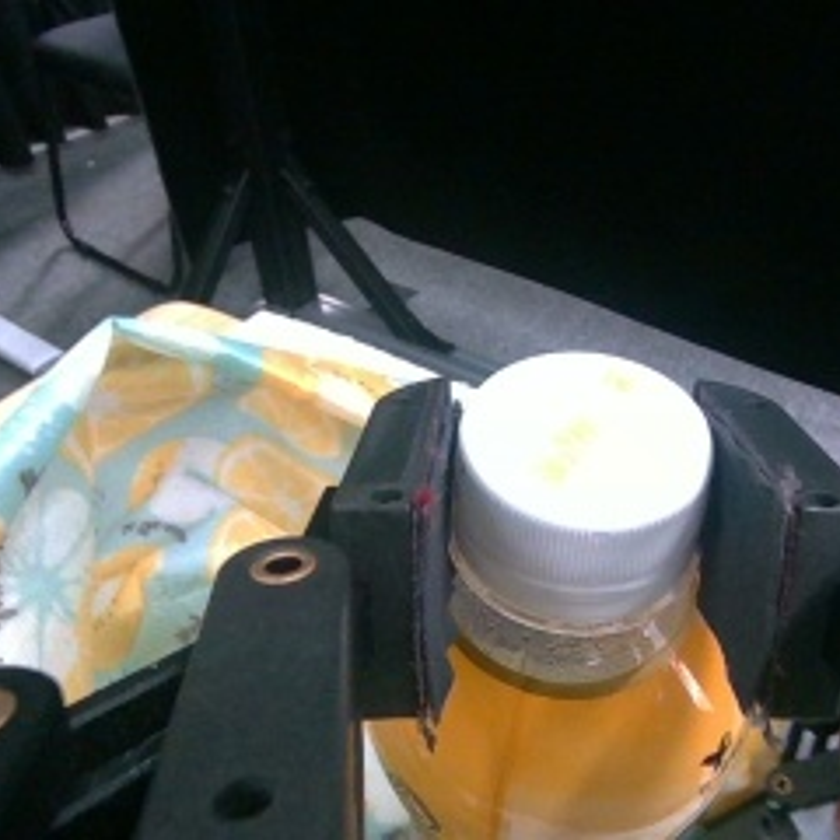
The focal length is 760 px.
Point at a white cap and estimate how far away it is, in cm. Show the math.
Position in the image: (586, 439)
Edges: (582, 355), (582, 624)
Size in the image = 624 - 355 = 269 px
Real size ~ 3.5 cm
Distance = focal length * real size / size in the image = 760 * 3.5 / 269 = 9.9 cm
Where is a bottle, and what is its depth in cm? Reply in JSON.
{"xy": [589, 726], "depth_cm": 9.7}
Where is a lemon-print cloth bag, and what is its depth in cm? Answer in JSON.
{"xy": [89, 530], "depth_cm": 16.3}
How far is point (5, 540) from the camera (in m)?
0.137
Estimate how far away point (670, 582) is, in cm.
9.1
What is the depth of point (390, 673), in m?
0.078
